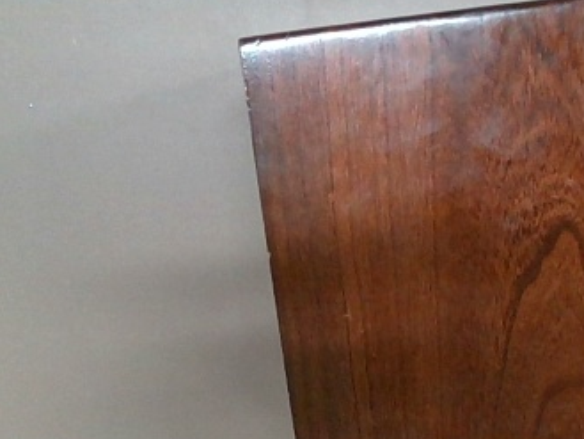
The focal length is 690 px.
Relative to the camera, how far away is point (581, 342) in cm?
36.7

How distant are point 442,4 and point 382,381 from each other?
0.31 metres

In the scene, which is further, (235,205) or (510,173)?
(235,205)

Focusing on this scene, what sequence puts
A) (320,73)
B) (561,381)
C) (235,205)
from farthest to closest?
1. (235,205)
2. (561,381)
3. (320,73)

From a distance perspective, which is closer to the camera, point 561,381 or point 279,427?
point 561,381

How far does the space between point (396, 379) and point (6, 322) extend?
1.246 ft

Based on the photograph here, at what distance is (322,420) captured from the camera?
1.251 feet

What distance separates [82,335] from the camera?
0.60 m

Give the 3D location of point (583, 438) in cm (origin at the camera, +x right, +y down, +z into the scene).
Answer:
(16.2, 12.1, 37.7)

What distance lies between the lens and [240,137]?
0.56 meters

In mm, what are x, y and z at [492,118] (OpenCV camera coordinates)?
(103, -52, 348)

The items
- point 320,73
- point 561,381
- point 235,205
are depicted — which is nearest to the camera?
point 320,73

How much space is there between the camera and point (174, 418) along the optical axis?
61.2 centimetres

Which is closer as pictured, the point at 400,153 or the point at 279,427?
the point at 400,153

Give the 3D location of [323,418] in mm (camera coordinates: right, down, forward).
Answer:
(18, 110, 381)

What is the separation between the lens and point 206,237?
581mm

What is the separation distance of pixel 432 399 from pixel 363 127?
0.15 metres

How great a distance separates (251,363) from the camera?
0.60m

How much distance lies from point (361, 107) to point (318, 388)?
15.3 centimetres

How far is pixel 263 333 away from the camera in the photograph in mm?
594

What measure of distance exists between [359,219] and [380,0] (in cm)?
25.2

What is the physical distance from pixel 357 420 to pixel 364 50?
199 millimetres

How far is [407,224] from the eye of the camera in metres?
0.36
